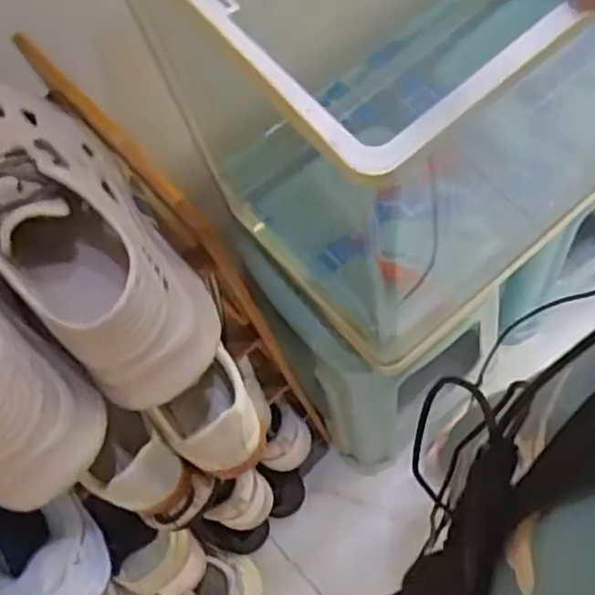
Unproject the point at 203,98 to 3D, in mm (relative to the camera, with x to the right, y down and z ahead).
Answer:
(-112, -245, 911)

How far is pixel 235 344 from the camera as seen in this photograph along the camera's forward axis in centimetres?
75.8

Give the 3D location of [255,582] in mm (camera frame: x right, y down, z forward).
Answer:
(-68, 479, 1185)

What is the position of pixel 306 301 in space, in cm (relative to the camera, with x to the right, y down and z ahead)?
(1.4, 0.6, 93.7)

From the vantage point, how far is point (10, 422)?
46.7cm

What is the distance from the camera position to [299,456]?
3.541 feet

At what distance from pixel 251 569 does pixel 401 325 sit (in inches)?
22.01

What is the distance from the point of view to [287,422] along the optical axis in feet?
3.343

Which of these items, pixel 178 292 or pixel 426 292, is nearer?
pixel 178 292

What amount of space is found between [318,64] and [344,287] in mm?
459

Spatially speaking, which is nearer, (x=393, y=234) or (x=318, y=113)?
(x=318, y=113)

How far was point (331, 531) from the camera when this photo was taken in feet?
4.202

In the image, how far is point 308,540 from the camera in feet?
4.174

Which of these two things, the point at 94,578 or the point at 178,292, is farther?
the point at 94,578

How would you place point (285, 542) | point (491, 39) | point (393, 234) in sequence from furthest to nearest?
point (285, 542), point (491, 39), point (393, 234)

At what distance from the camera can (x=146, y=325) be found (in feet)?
1.570

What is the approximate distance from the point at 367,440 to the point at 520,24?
75.3 cm

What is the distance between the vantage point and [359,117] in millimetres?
994

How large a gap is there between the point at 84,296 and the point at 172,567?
44.1 centimetres

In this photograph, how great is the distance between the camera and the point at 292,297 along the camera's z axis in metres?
0.941

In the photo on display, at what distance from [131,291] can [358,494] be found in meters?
0.946

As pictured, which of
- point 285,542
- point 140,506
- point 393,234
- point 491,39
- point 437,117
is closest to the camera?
point 437,117

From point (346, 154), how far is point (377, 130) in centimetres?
55.8
